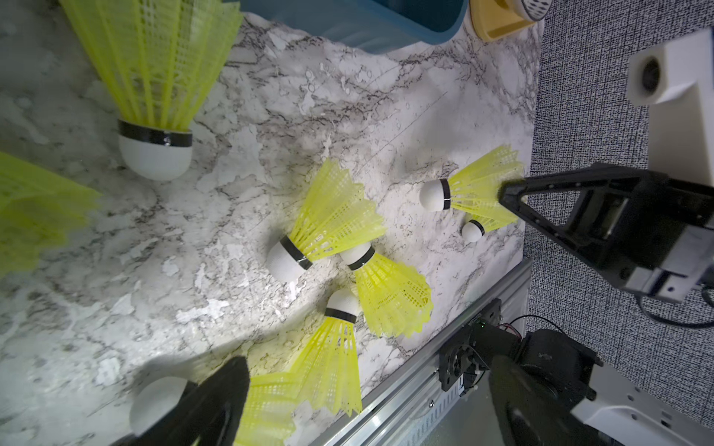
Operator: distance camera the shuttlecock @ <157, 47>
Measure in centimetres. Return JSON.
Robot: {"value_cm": 9.1}
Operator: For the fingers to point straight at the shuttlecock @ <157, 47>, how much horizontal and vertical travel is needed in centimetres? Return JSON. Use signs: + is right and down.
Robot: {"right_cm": -7.6, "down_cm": -10.2}
